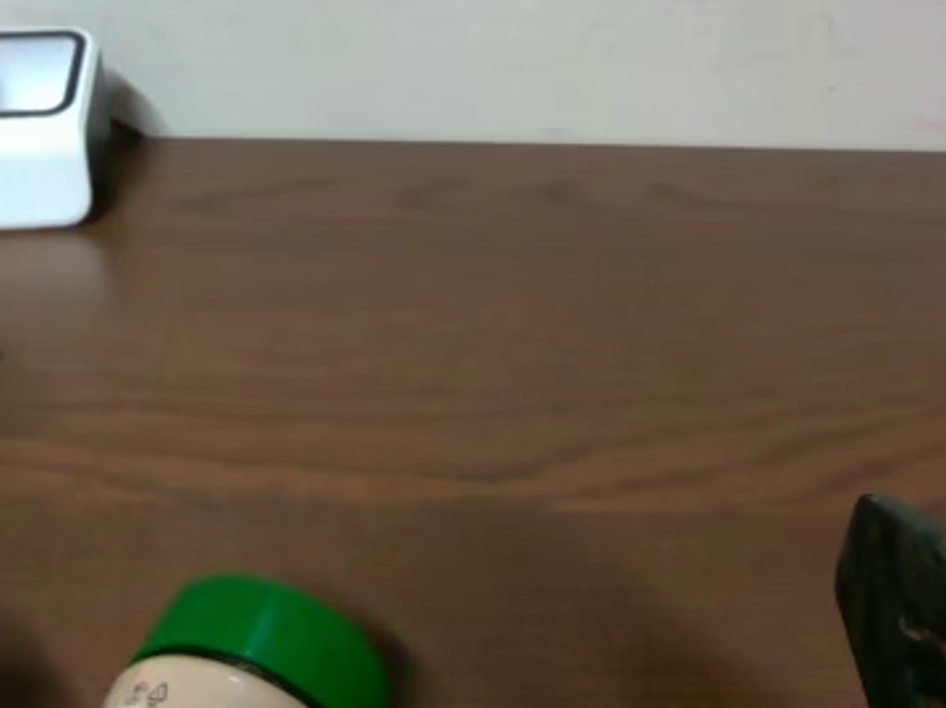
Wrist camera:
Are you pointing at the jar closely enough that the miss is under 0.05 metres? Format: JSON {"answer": false}
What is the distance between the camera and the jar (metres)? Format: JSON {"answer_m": 0.195}
